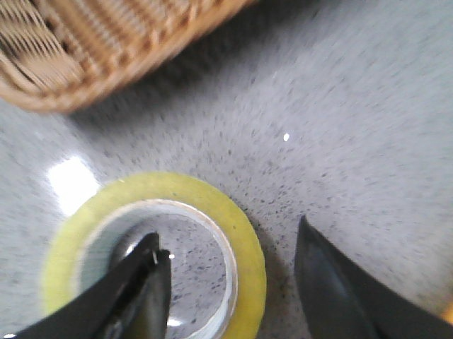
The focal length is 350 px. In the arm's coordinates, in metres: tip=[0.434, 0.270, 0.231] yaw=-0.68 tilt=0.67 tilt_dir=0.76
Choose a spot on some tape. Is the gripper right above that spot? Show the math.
Tape: at (156, 185)
Where the gripper would land: (214, 264)
Offset right in the picture ≈ -0.034 m
Offset up in the picture ≈ 0.038 m
Picture right, in the arm's axes = (cos(yaw), sin(yaw)) = (cos(-0.68), sin(-0.68)) = (0.778, -0.629)
Picture up, in the arm's axes = (-sin(yaw), cos(yaw)) = (0.629, 0.778)
Move = offset right × picture right + offset up × picture up = -0.034 × (0.778, -0.629) + 0.038 × (0.629, 0.778) = (-0.003, 0.051) m
Target = tip + move = (0.434, 0.270) + (-0.003, 0.051) = (0.431, 0.321) m
Length of the move = √((-0.003)² + 0.051²) = 0.051 m
Lined up (within 0.02 m)? 0.051 ≥ 0.02, so no
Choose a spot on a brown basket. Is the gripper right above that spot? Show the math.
Brown basket: at (69, 52)
Where the gripper would land: (214, 264)
Offset right in the picture ≈ -0.097 m
Offset up in the picture ≈ 0.135 m
Picture right, in the arm's axes = (cos(yaw), sin(yaw)) = (cos(-0.68), sin(-0.68)) = (0.778, -0.629)
Picture up, in the arm's axes = (-sin(yaw), cos(yaw)) = (0.629, 0.778)
Move = offset right × picture right + offset up × picture up = -0.097 × (0.778, -0.629) + 0.135 × (0.629, 0.778) = (0.009, 0.166) m
Target = tip + move = (0.434, 0.270) + (0.009, 0.166) = (0.443, 0.436) m
Length of the move = √(0.009² + 0.166²) = 0.166 m
Lined up (within 0.02 m)? 0.166 ≥ 0.02, so no
